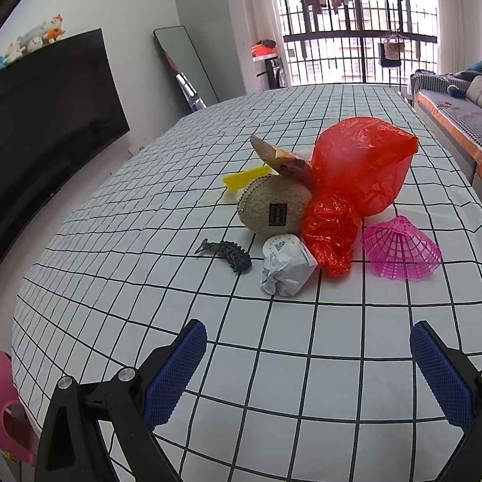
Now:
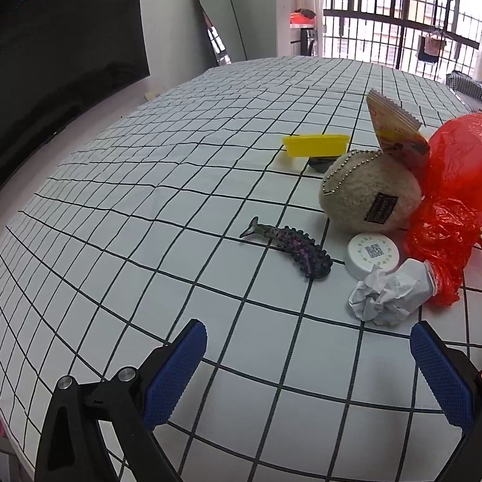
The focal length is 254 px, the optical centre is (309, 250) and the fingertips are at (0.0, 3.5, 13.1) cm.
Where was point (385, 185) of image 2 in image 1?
[274, 197]
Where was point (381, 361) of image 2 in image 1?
[284, 321]
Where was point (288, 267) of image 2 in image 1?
[226, 268]
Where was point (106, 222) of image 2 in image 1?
[109, 260]
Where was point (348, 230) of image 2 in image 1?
[264, 236]
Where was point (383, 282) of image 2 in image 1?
[271, 262]
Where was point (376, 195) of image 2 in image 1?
[269, 206]
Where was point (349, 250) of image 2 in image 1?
[263, 249]
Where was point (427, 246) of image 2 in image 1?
[312, 233]
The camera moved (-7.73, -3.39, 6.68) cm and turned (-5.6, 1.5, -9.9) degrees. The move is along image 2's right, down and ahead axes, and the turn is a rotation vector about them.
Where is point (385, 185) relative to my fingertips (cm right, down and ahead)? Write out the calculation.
In image 1: (274, 197)
Lens distortion: small
Without the rotation = (274, 197) rotated by (5.6, -1.5, 9.9) degrees = (278, 164)
Shift in x = 278 - 385 = -107 px
Pixels from centre = 278 - 309 = -31 px
Depth = (focal length * move right - pixels from centre * move ahead) / shift = (254 * (-7.73) - (-31) * 6.68) / (-107) = (-1963.42 - (-207.08)) / (-107) = -1756.34 / (-107) = 16.4 cm
Right of the camera: about 5.2 cm
Down from the camera: about -4.4 cm
From the fingertips = (right, down, depth) - fingertips = (5.2, -4.4, 16.4) - (0.0, 3.5, 13.1) = (5.2, -7.9, 3.3) cm
Between the fingers? no
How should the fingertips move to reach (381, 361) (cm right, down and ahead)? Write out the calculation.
In image 1: (284, 321)
Lens distortion: too large to triangulate
Depth: about 13.9 cm
Right of the camera: about 4.4 cm
Down from the camera: about 6.7 cm
From the fingertips = (right, down, depth) - fingertips = (4.4, 6.7, 13.9) - (0.0, 3.5, 13.1) = (4.4, 3.2, 0.8) cm
Between the fingers? no
